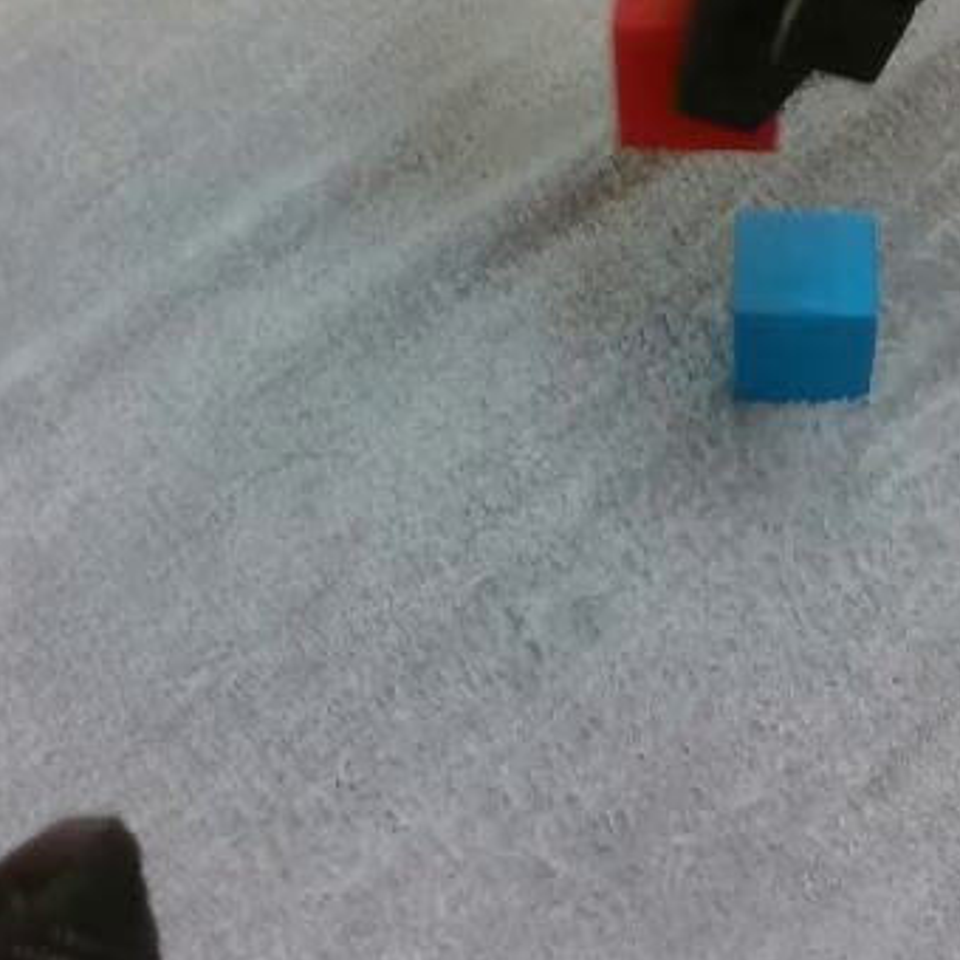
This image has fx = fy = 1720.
The red cube at (650, 24) is the destination. Which way should the blue cube at (808, 266) be pushed: left or right?
Answer: left
Is the measured width of the blue cube at (808, 266) above 1 inch? Return a boolean.
Answer: true
Relative to the photo, should the blue cube at (808, 266) be pushed down or up so it arrives at the red cube at (650, 24)?
Answer: up
